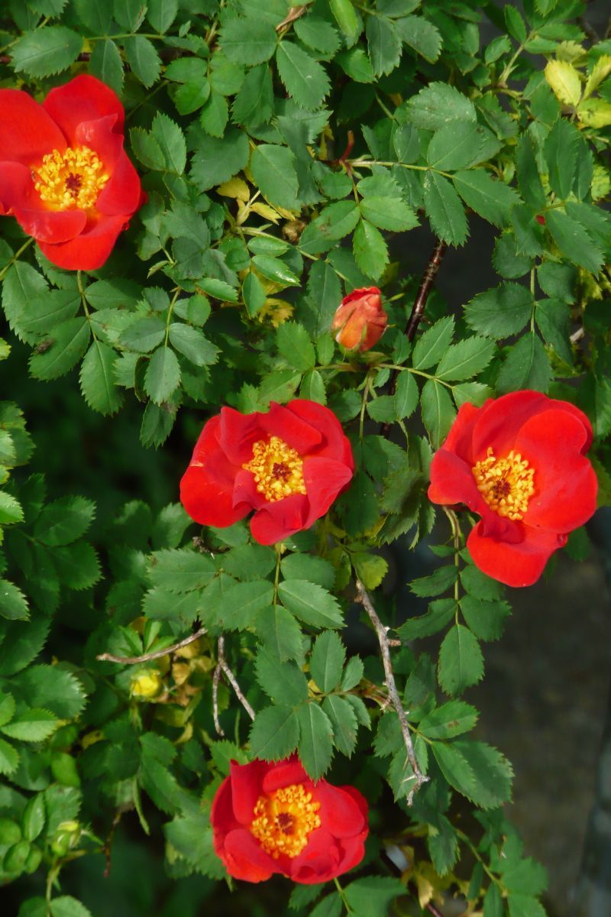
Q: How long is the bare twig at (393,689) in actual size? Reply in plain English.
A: Maybe 6.8cm.
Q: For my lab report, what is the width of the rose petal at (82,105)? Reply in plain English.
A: About 2.2cm.
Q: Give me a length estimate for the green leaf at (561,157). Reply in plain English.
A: close to 2.3cm
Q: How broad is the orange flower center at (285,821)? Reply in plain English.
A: About 2.0cm, judging by the image.
